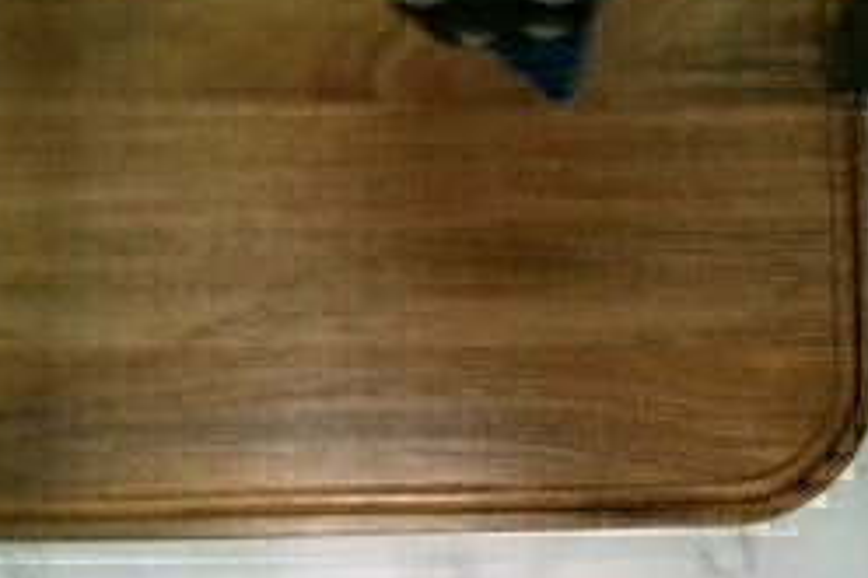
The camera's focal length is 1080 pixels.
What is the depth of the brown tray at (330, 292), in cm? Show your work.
Real size ~ 18.2 cm
Opposite edges: (385, 12), (385, 530)
Apparent size = 530 - 12 = 518 px
Distance = focal length * real size / apparent size = 1080 * 18.2 / 518 = 37.9 cm
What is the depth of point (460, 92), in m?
0.383
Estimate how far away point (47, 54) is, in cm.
37.1
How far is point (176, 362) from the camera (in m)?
0.366
